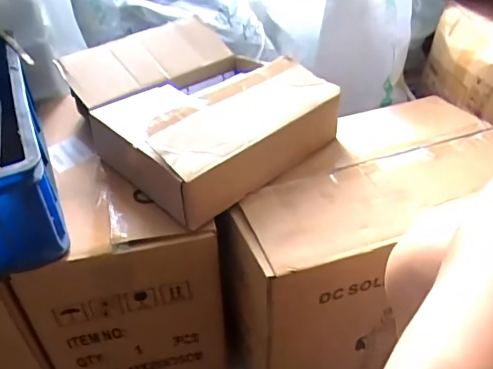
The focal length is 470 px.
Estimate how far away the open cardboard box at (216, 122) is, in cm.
73.8
